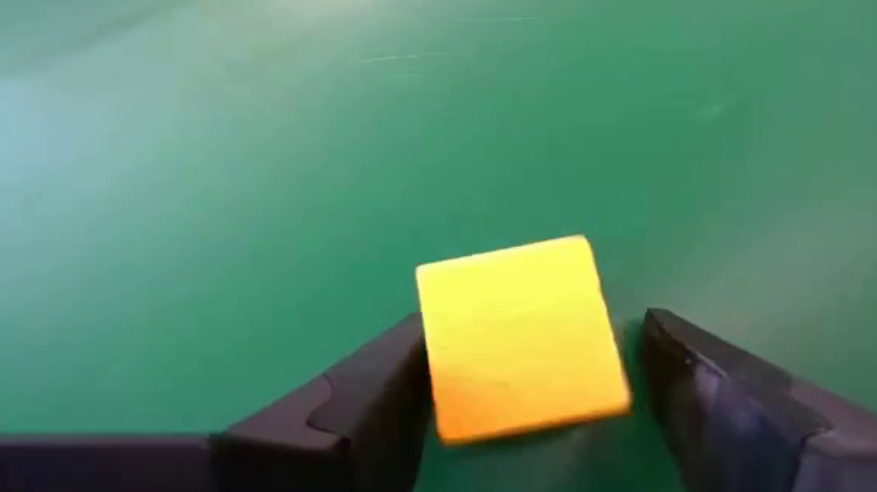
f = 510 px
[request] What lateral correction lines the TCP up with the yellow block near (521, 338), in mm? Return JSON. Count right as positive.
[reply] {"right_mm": -7}
